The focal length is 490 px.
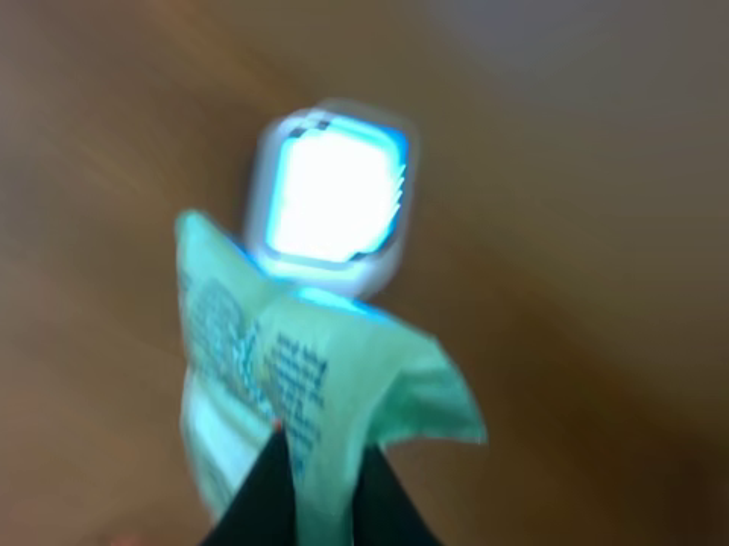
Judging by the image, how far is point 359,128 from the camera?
1.077 feet

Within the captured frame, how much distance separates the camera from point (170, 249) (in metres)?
0.330

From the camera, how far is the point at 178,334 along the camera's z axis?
0.322 meters

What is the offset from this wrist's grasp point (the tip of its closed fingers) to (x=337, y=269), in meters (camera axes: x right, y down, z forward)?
(-0.010, -0.037, 0.235)

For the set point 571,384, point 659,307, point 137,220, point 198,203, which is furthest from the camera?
point 571,384

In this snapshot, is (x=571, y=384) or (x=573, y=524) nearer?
(x=573, y=524)

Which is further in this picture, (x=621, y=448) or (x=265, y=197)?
(x=621, y=448)

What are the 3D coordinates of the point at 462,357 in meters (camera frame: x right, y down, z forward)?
(0.087, 0.076, 0.454)

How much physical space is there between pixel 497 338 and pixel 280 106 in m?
0.291

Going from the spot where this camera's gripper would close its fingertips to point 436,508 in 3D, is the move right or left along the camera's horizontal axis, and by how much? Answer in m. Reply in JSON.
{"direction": "right", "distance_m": 0.066}

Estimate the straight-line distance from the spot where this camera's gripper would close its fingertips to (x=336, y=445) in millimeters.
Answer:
24

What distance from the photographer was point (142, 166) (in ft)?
1.089

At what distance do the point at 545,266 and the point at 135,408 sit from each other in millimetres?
387

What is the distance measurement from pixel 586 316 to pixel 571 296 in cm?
3.2

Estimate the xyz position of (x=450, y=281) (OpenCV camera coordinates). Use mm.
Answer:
(78, 8, 465)

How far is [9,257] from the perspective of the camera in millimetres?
276

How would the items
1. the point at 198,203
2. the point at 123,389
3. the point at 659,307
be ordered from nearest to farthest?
the point at 123,389 < the point at 198,203 < the point at 659,307

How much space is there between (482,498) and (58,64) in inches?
18.47

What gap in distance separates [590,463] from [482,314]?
0.640 feet

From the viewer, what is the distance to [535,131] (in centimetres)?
37.0

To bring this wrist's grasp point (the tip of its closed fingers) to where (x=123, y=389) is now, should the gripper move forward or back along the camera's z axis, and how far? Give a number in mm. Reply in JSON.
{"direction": "forward", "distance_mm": 202}

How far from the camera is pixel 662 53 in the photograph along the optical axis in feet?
0.958

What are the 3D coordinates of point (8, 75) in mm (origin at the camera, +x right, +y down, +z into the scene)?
(-229, -128, 296)

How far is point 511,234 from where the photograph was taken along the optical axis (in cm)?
47.8

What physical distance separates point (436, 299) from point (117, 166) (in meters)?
0.284

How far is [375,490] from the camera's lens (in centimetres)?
6.8

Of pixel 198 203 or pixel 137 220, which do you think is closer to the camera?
pixel 137 220
